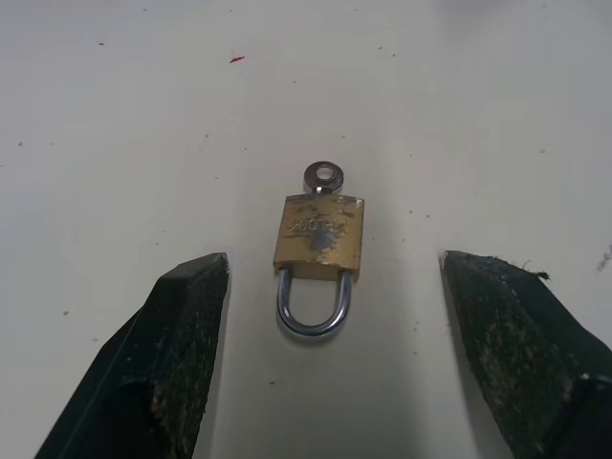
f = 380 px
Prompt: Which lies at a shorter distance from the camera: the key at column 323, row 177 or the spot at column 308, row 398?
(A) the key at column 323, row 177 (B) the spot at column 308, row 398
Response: B

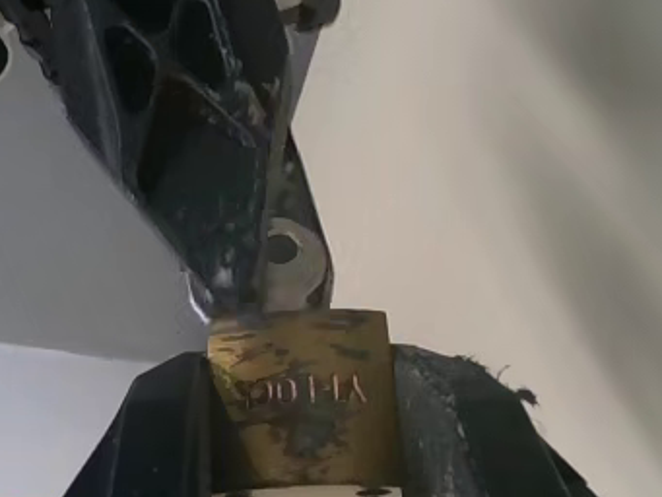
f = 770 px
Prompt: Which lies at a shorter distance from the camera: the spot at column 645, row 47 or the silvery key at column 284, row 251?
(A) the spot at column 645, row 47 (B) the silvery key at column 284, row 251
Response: B

